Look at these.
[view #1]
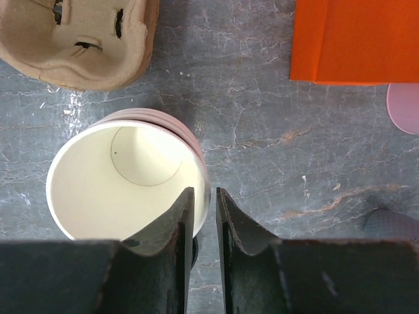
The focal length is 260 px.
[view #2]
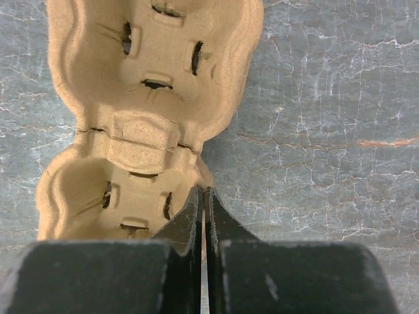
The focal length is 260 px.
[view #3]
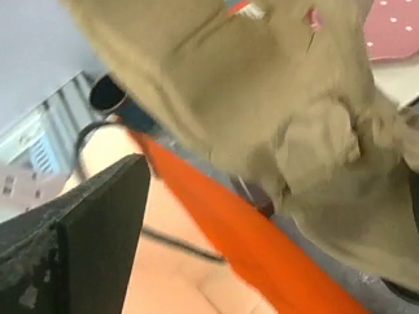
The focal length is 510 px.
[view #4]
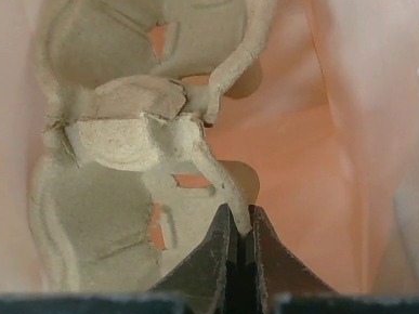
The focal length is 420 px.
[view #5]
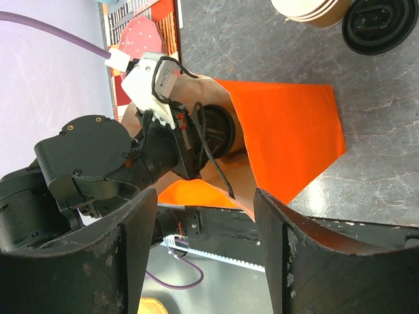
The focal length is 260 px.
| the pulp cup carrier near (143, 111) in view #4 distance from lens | 13.2 cm |
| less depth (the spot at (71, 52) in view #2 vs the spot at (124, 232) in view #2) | the spot at (71, 52) in view #2 |
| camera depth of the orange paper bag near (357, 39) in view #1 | 15.7 cm |
